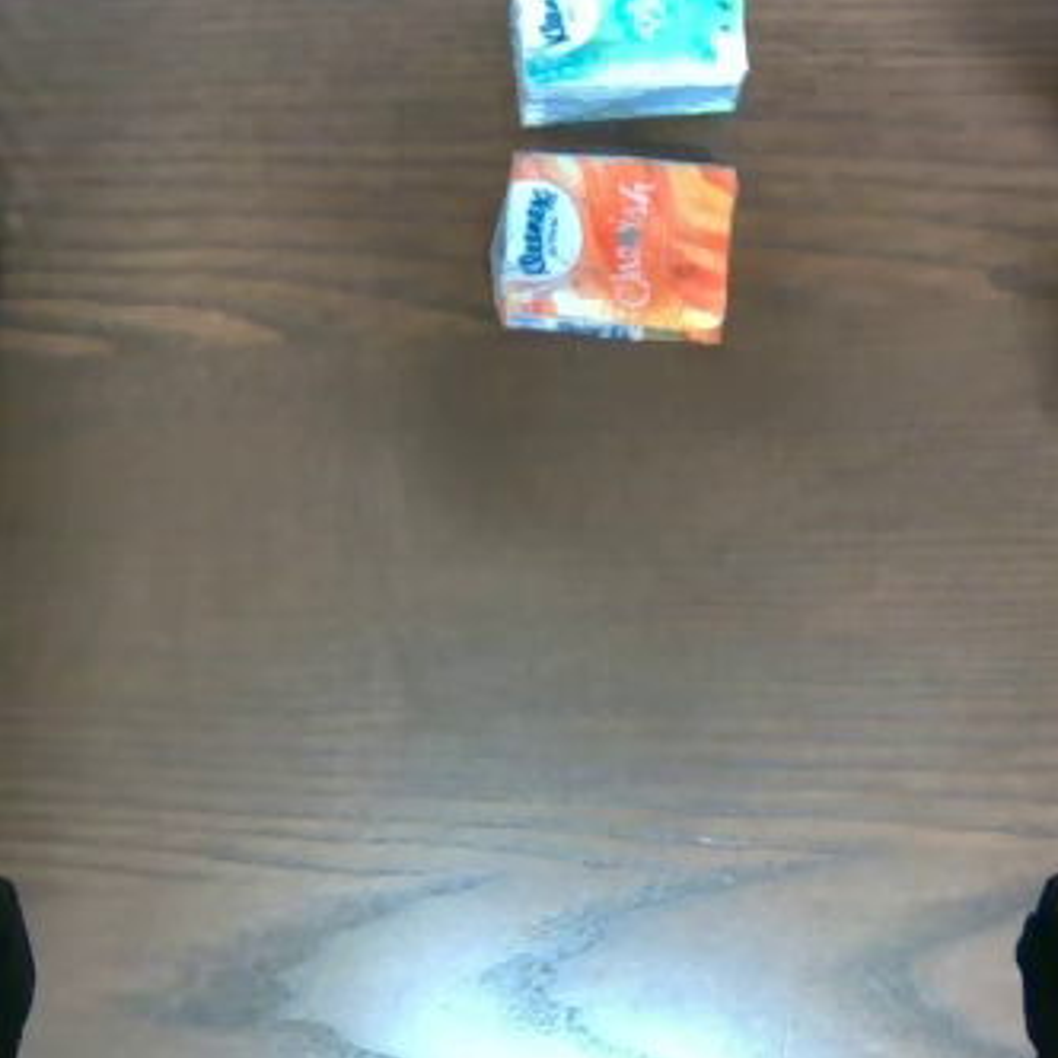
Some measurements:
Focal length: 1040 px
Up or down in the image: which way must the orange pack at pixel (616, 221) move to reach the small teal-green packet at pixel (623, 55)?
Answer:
Up
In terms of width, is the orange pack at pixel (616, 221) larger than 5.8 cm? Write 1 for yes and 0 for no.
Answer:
1
